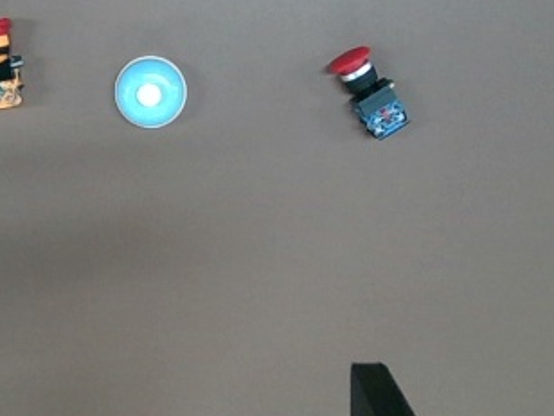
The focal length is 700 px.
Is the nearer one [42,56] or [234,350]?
[42,56]

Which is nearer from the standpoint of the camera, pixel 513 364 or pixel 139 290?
pixel 139 290

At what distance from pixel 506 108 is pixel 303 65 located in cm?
19.1

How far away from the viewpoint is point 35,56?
1.944 ft

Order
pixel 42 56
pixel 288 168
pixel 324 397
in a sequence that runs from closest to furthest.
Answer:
pixel 42 56 → pixel 288 168 → pixel 324 397

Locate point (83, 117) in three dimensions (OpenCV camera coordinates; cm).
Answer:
(-17.5, -8.1, 61.2)

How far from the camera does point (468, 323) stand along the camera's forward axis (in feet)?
2.316

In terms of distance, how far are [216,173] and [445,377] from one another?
0.298 meters

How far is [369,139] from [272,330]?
0.202m

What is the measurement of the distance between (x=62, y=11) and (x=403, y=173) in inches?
13.55

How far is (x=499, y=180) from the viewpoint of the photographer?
2.212 feet

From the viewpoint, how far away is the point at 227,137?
63.3cm

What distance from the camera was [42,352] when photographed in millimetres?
660

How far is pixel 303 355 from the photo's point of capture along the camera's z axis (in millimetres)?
694

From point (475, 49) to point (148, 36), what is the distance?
0.295 metres

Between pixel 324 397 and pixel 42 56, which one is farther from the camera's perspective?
pixel 324 397

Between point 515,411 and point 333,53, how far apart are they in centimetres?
39.4

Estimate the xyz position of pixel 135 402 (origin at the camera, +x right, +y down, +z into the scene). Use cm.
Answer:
(-13.8, 18.6, 68.5)

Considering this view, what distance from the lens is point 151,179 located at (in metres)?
0.633

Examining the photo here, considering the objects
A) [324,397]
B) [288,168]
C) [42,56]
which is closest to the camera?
[42,56]

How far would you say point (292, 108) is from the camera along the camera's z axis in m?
0.634

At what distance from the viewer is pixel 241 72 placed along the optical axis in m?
0.620

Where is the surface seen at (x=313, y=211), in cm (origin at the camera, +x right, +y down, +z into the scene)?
(3.2, 0.2, 66.0)
